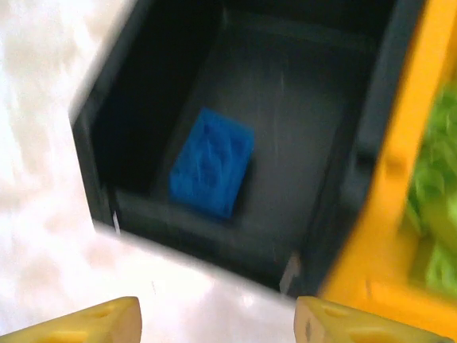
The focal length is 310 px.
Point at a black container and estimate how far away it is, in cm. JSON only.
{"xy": [305, 72], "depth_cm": 20.2}
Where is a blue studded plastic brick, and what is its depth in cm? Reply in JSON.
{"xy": [208, 171], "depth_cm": 17.2}
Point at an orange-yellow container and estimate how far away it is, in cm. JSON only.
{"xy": [367, 280], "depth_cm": 12.3}
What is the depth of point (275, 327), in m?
0.170
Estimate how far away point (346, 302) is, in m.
0.128
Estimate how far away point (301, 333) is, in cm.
8.7
